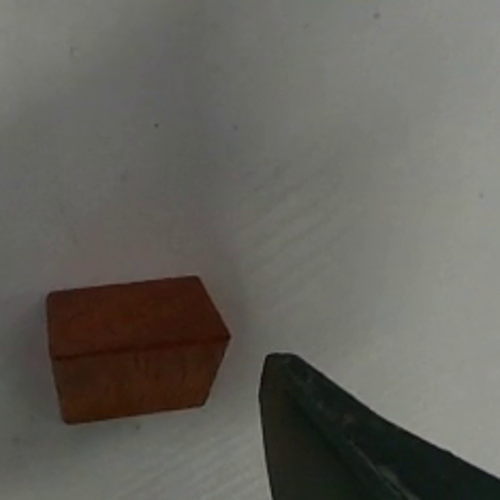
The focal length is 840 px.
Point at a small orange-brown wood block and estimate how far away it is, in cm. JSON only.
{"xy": [139, 347], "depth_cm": 14.4}
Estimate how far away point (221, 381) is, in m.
0.168
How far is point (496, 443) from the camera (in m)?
0.182
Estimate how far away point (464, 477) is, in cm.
8.9
